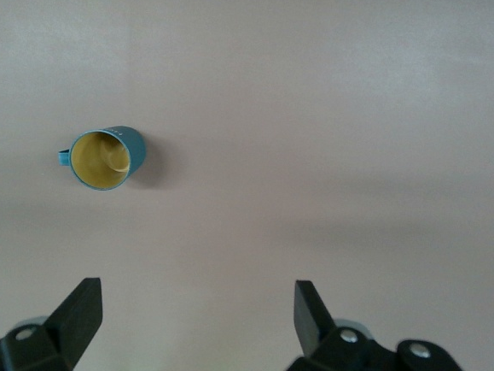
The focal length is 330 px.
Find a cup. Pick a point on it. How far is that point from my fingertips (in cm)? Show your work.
Where the fingertips would meet: pixel (201, 287), depth ≈ 16.4 cm
Cup: pixel (102, 156), depth ≈ 52.3 cm
Forward = object depth − fingertip depth = 52.3 − 16.4 = 35.9 cm
Right of the fingertips ≈ -18.0 cm
Down from the fingertips ≈ -7.6 cm
Straight-line distance = √(forward² + right² + down²) = √(35.9² + (-18.0)² + (-7.6)²) = 40.9 cm
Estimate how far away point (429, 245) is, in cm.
55.1
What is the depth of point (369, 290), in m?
0.571
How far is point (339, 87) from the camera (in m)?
0.501
